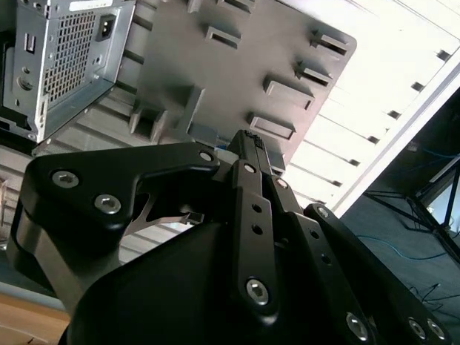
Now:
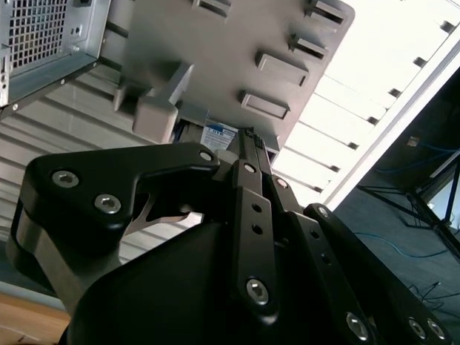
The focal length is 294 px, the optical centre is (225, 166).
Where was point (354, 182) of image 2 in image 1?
[357, 194]
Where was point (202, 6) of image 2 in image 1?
[215, 38]
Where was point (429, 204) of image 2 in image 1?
[428, 208]
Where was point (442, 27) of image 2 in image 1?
[438, 55]
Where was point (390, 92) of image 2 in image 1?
[389, 114]
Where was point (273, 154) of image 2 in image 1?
[280, 173]
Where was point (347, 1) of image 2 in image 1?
[349, 33]
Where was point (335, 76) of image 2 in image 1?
[338, 99]
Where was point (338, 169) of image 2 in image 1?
[340, 184]
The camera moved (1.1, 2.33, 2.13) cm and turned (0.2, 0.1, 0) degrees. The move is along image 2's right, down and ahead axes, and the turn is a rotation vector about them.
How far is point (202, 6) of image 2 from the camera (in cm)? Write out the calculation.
Same point in image 1: (215, 38)
Lens distortion: small
Corrected for the turn = (215, 38) rotated by (-0.2, -0.1, 0) degrees = (215, 39)
Parallax in y = 39 − 6 = 33 px
Pixels from centre = 39 − 166 = -127 px
Depth = (focal length × move down − pixels from centre × move ahead) ÷ parallax = (294 × 2.33 − (-127) × 2.13) ÷ 33 = (685.02 − (-270.51)) ÷ 33 = 955.53 ÷ 33 = 29.0 cm
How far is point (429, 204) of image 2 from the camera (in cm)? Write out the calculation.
Same point in image 1: (428, 208)
Lens distortion: small
Corrected for the turn = (428, 208) rotated by (-0.2, -0.1, 0) degrees = (427, 209)
Parallax in y = 209 − 204 = 5 px, too small to triangulate
Estimated depth ≈ 124.3 cm
